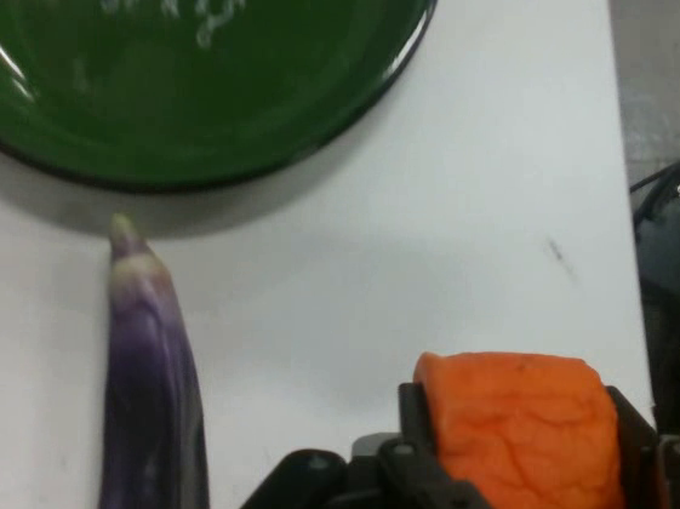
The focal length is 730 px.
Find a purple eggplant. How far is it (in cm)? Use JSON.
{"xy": [149, 400], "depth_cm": 26.1}
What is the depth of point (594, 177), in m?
0.32
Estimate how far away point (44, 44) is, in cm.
30.1
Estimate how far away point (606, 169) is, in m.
0.32
